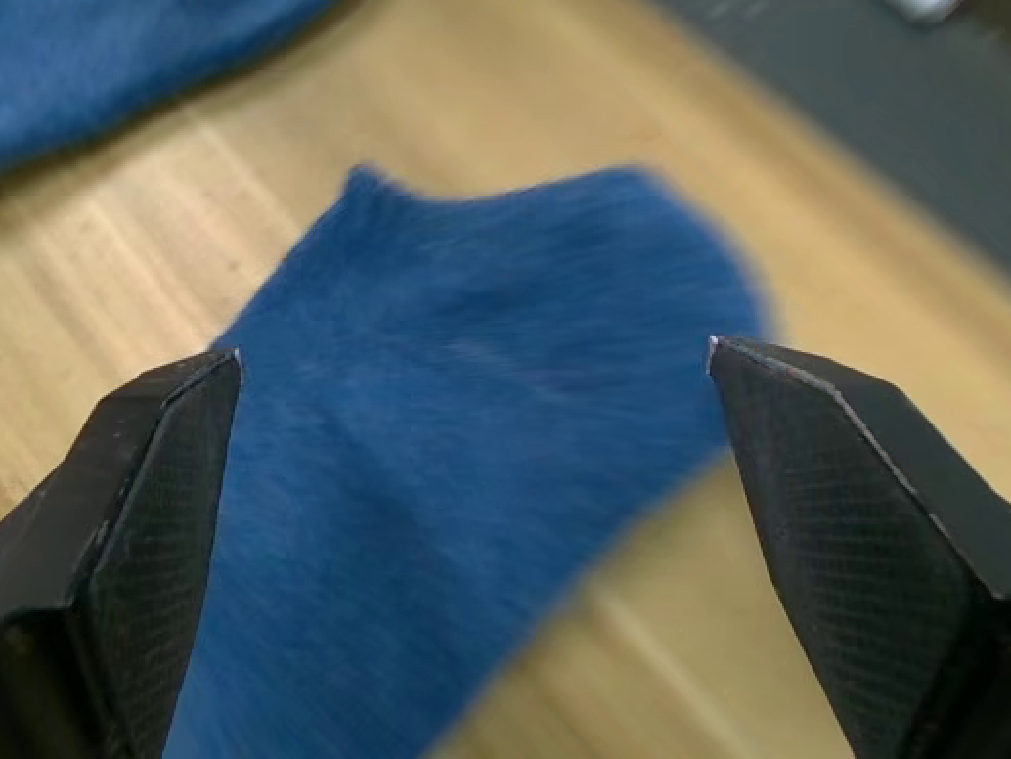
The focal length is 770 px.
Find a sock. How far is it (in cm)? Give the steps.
Pixel: (478, 392)
Endpoints: (248, 309), (551, 605)
Size in pixels = √((551 - 248)² + (605 - 309)²) = 424 px
Physical size ≈ 9.1 cm
Distance from the camera = focal length × physical size / size in pixels = 770 × 9.1 / 424 = 16.5 cm
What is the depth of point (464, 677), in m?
0.147
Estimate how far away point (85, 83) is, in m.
0.198
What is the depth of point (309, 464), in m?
0.161
